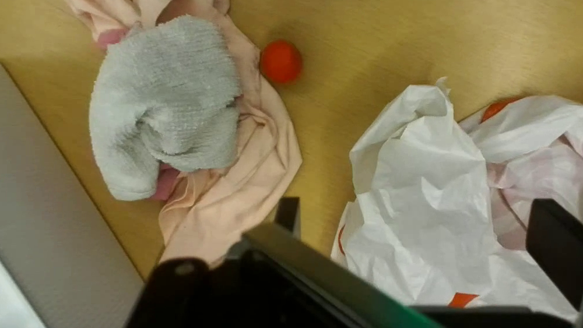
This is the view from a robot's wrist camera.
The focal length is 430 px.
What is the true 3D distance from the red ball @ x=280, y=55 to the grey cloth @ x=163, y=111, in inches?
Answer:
about 5.6 in
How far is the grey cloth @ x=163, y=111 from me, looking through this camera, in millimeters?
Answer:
about 369 mm
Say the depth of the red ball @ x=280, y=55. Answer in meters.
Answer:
about 0.457 m
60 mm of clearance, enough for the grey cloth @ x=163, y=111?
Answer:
no
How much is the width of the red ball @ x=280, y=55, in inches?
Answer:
about 1.8 in
